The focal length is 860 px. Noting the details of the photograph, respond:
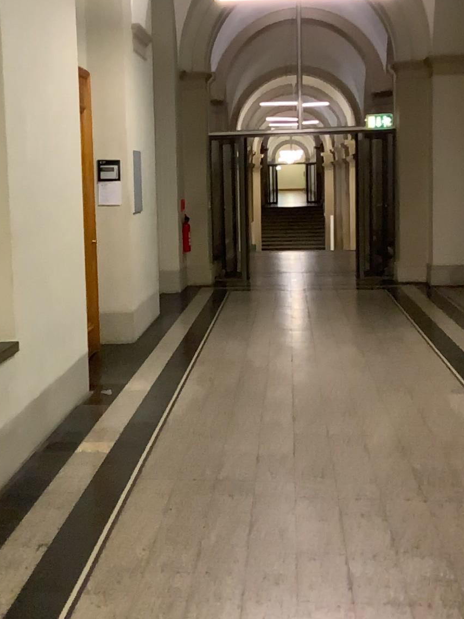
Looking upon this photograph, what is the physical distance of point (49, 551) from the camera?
3.67 metres

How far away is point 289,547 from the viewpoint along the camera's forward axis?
3.69 m

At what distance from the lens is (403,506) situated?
4099mm

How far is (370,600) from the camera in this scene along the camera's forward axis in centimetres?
325

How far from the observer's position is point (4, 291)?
4.57 meters

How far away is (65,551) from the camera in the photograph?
145 inches
